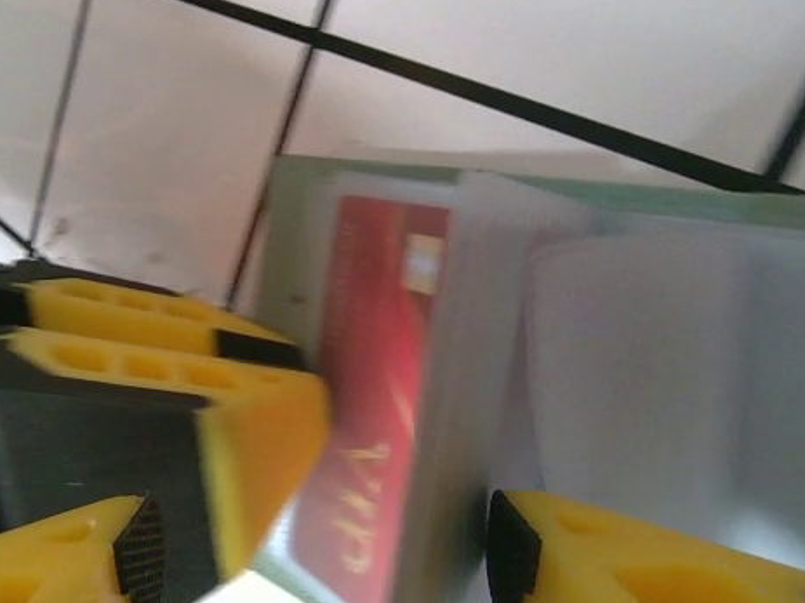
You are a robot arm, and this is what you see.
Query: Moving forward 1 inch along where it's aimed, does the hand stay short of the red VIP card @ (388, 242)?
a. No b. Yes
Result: b
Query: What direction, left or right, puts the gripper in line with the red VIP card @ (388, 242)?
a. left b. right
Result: b
